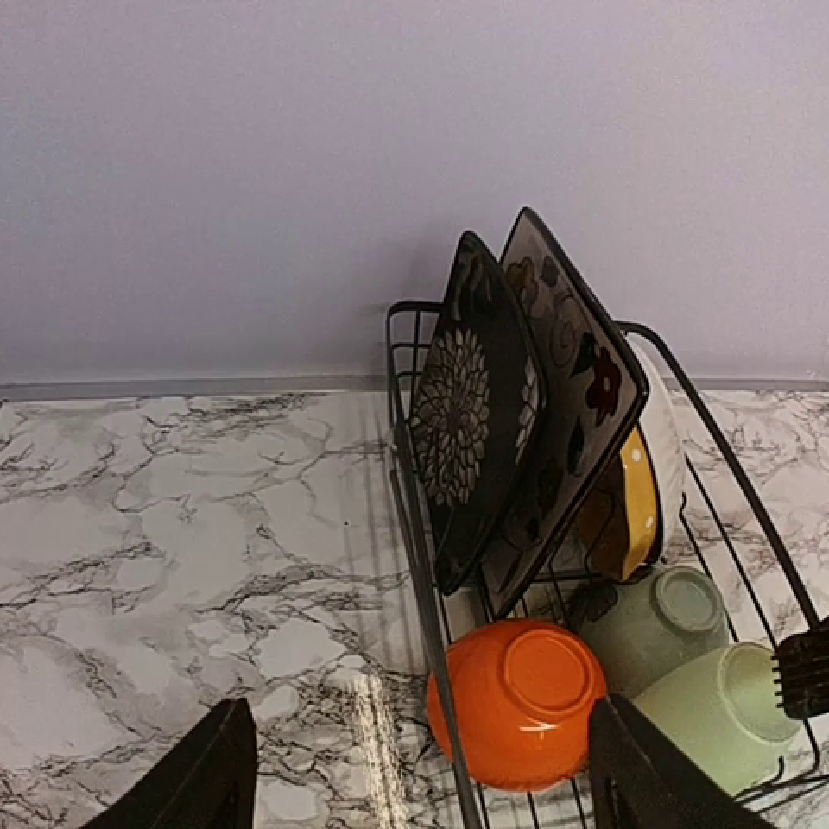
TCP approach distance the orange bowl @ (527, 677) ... 0.156 metres
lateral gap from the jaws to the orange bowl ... 0.060 metres to the right
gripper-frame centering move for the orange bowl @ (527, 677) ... 0.060 metres to the right; 0.164 metres down
